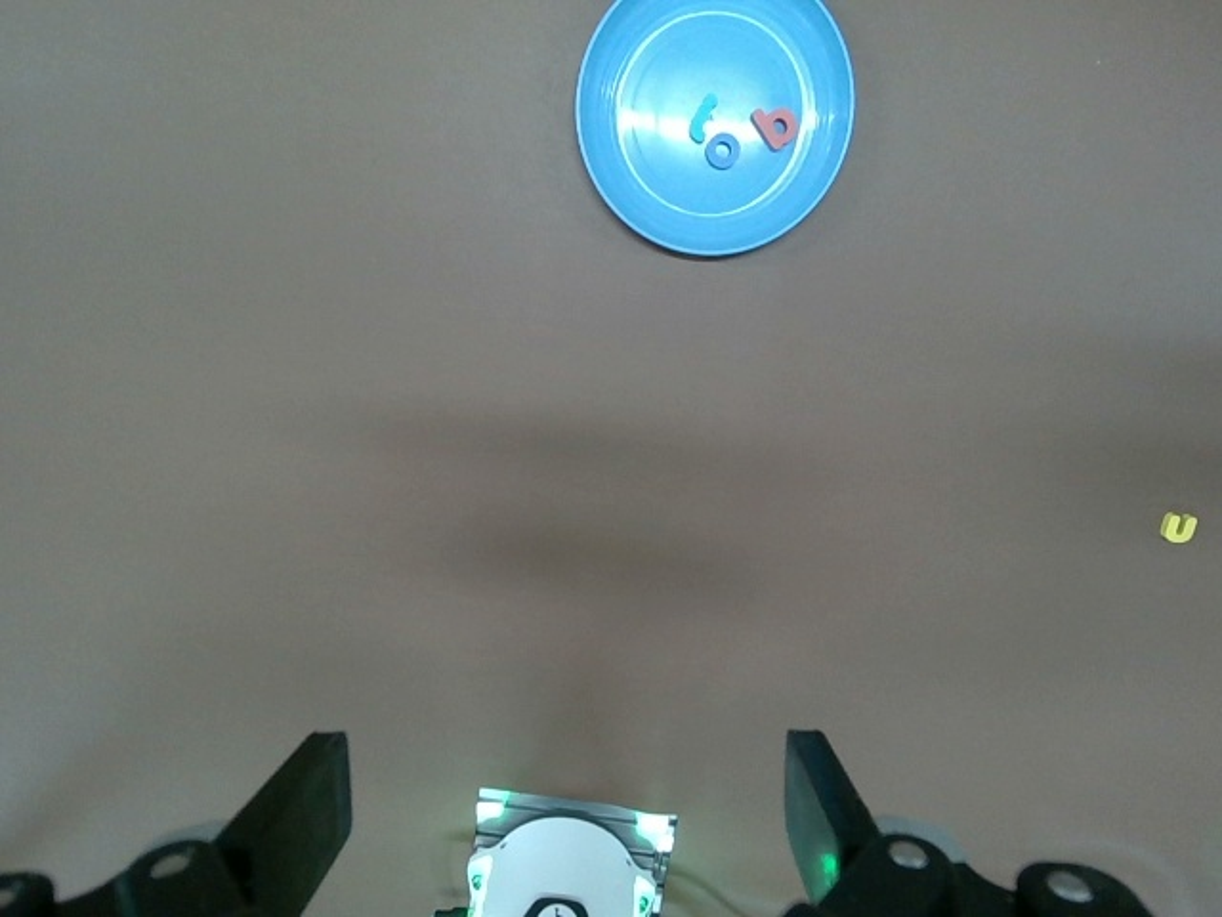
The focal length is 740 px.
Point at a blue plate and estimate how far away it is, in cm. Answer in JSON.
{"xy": [659, 193], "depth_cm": 55.2}
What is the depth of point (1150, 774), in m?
0.69
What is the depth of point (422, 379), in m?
0.60
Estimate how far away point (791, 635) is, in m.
0.66
